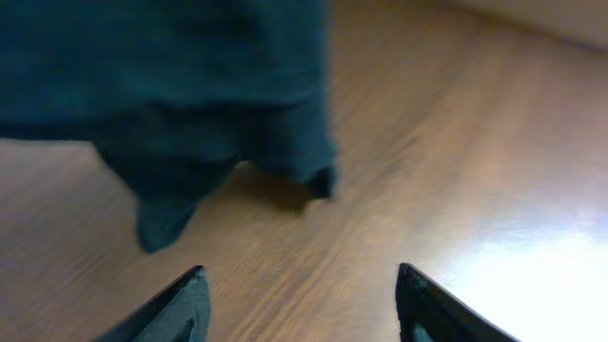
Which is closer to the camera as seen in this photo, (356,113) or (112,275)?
(112,275)

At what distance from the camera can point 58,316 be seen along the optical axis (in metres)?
0.254

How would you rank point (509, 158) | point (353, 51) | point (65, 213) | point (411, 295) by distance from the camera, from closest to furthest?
point (411, 295), point (65, 213), point (509, 158), point (353, 51)

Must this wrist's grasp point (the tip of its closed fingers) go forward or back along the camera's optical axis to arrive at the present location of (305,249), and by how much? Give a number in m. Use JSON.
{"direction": "forward", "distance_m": 0.196}

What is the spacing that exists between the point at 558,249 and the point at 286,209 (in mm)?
266

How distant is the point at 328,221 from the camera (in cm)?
30.8

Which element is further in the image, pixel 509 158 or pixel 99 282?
pixel 509 158

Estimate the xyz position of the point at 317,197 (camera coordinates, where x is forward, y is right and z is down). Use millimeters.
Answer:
(325, 13, 26)

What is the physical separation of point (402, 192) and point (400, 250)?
0.066m

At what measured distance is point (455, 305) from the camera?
6.7 centimetres

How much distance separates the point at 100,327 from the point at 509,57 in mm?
618

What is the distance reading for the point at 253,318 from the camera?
0.839 feet

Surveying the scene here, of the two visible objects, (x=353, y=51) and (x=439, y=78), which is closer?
(x=439, y=78)

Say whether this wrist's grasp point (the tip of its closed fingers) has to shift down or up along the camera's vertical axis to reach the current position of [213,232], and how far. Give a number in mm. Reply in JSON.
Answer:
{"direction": "down", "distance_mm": 25}

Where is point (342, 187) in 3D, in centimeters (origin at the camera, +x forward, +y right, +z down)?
(33.2, 4.0, 1.7)

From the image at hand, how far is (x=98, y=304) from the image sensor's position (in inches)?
10.26

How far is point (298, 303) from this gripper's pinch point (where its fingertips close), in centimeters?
18.6

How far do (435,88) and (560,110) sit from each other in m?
0.164

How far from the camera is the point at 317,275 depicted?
277 millimetres

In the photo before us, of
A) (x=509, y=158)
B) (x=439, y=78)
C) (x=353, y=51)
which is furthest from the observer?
(x=353, y=51)

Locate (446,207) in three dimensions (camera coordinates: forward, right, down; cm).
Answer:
(31.9, 14.7, 3.7)

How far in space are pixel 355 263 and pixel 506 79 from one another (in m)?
0.366

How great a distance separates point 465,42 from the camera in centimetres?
49.8

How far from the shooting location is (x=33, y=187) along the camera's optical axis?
0.327 metres

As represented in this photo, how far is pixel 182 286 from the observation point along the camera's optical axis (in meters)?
0.077

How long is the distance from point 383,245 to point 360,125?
0.157 meters

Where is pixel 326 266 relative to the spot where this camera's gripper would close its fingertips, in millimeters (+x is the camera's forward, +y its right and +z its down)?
(187, 20, 53)
